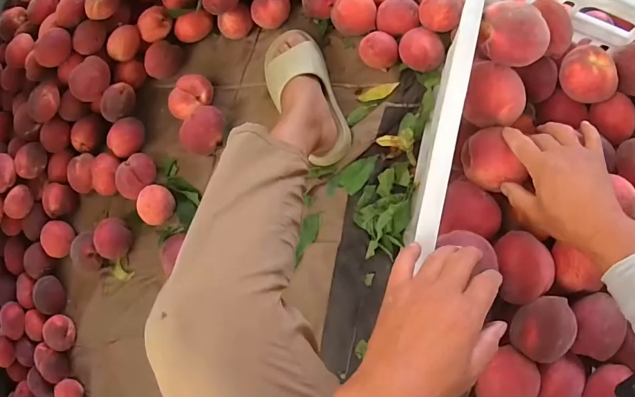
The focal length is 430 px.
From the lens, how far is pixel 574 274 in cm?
37.1

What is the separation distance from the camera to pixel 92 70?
24.60 inches

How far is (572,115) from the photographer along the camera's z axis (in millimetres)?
449

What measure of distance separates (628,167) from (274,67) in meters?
0.518

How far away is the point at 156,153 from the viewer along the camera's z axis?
71.9 cm

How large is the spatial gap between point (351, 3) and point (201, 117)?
11.24 inches

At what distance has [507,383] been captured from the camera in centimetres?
33.6

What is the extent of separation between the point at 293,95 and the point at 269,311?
35.1cm

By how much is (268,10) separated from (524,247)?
0.539m

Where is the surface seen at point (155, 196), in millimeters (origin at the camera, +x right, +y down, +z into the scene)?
(-263, -13, 653)

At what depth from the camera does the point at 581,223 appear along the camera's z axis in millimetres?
289

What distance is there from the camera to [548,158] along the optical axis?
0.324m

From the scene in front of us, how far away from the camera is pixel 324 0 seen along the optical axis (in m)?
0.658

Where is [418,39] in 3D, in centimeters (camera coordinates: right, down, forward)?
(14.0, -24.8, 61.1)

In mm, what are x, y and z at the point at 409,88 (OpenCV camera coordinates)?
(135, -175, 642)

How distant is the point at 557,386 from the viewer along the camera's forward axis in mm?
345
